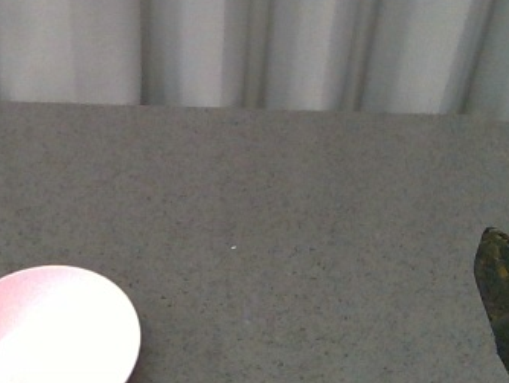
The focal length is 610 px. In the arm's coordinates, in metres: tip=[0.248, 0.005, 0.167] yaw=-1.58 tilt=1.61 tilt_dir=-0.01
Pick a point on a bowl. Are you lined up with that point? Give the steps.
Bowl: at (46, 356)
Going straight down, the gripper lands: below the picture
Error right in the picture ≈ -0.097 m
Error up in the picture ≈ 0.210 m
Picture right, in the arm's axes = (cos(yaw), sin(yaw)) = (cos(-1.58), sin(-1.58)) = (-0.009, -1.000)
Picture up, in the arm's axes = (-sin(yaw), cos(yaw)) = (1.000, -0.009)
Move = error right * picture right + error up * picture up = -0.097 * (-0.009, -1.000) + 0.210 * (1.000, -0.009) = (0.211, 0.095) m
Goal = tip + move = (0.248, 0.005) + (0.211, 0.095) = (0.459, 0.100) m
Distance to move = sqrt(0.211^2 + 0.095^2) = 0.231 m
Lined up (within 0.02 m)? 0.231 >= 0.02, so no
